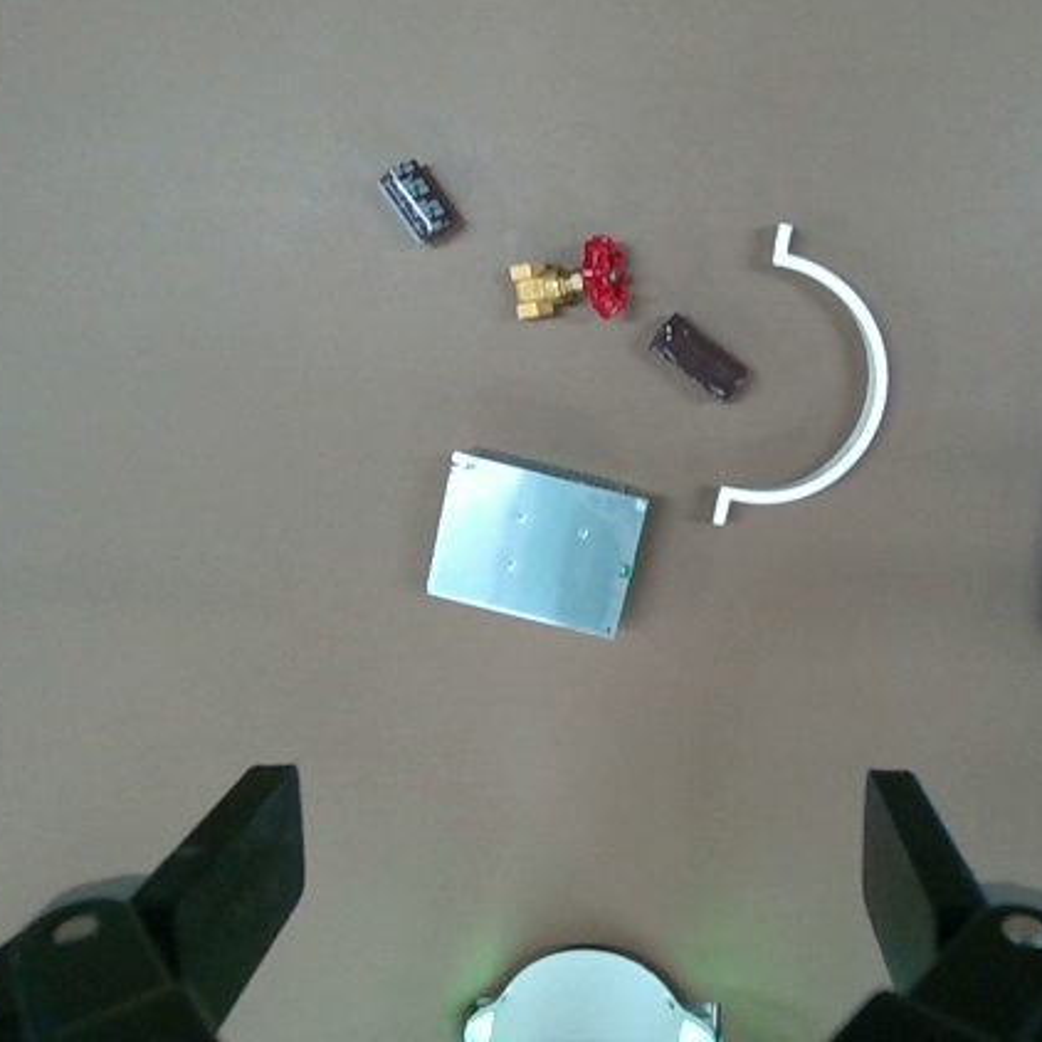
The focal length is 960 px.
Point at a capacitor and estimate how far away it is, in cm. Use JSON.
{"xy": [697, 354], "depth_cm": 61.5}
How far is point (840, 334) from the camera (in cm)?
62.9
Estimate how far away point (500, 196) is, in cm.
62.5
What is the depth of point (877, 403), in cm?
61.5
